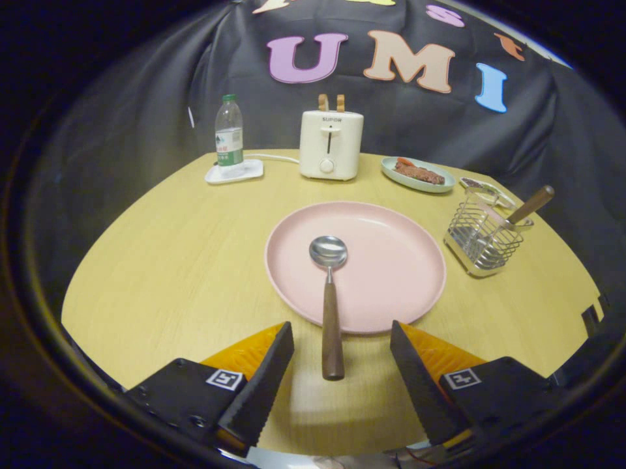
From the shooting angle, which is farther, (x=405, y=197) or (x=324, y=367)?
(x=405, y=197)

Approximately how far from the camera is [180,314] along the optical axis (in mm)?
179

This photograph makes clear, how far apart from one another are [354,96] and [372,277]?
2.458 ft

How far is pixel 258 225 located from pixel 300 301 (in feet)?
0.53

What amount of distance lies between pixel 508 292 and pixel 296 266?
28.4cm

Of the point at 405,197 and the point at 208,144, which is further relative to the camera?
the point at 208,144

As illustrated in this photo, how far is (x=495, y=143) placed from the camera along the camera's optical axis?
566 millimetres

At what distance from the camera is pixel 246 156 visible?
57.5 cm

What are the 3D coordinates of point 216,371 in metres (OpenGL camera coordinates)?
(-0.047, -0.068, -0.068)

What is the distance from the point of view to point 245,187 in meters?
0.41

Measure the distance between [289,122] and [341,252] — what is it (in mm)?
709

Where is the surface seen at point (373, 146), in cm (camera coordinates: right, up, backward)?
(21.6, 38.8, -72.8)

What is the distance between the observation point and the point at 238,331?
0.17 meters

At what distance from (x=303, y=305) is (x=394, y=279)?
0.342ft

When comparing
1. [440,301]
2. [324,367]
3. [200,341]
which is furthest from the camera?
[440,301]

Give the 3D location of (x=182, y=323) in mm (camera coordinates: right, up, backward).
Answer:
(-140, -100, -171)

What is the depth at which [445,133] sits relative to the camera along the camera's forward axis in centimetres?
62.1

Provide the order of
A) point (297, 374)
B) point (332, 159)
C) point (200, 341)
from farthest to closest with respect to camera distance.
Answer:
point (332, 159), point (200, 341), point (297, 374)

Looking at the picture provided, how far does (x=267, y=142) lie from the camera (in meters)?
0.77

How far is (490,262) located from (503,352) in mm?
135

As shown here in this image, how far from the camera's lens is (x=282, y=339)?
121 mm

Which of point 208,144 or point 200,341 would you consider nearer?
point 200,341

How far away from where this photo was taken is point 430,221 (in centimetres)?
32.7
